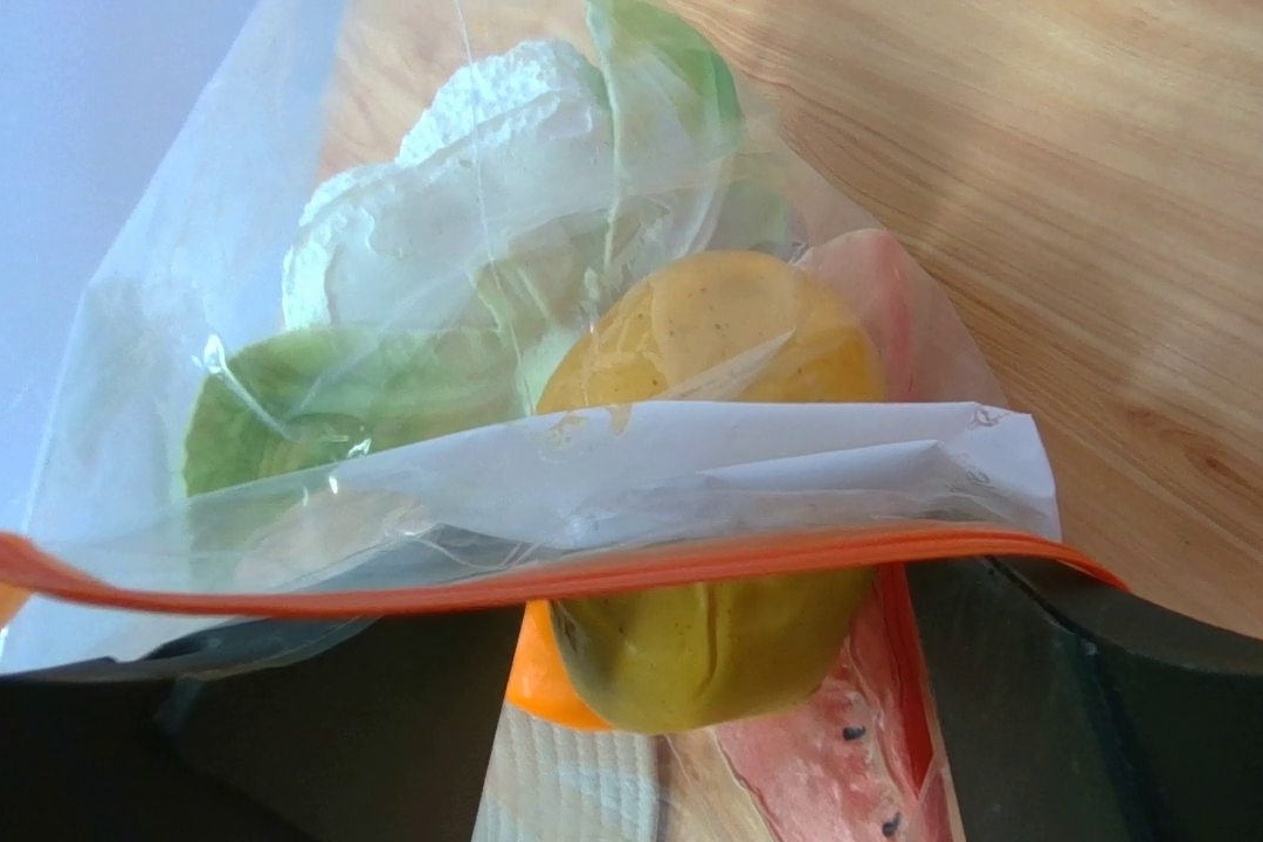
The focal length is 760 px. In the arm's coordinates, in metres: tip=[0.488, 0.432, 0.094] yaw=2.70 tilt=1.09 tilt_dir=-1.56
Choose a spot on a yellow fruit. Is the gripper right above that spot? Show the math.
Yellow fruit: at (712, 649)
Spot straight below the gripper: (888, 490)
Gap right in the image ~ 0.020 m, ignoring height (the point only appears left of the landing spot because of the viewpoint)
Gap up in the image ~ -0.021 m
Image right, in the arm's axes = (cos(yaw), sin(yaw)) = (cos(2.70), sin(2.70)) = (-0.904, 0.427)
Image up, in the arm's axes = (-sin(yaw), cos(yaw)) = (-0.427, -0.904)
Move = gap right * image right + gap up * image up = 0.020 * (-0.904, 0.427) + (-0.021) * (-0.427, -0.904) = (-0.009, 0.028) m
Goal = tip + move = (0.488, 0.432) + (-0.009, 0.028) = (0.479, 0.460) m
Length of the move = sqrt((-0.009)**2 + 0.028**2) = 0.029 m
Lined up (within 0.02 m)? 0.029 >= 0.02, so no
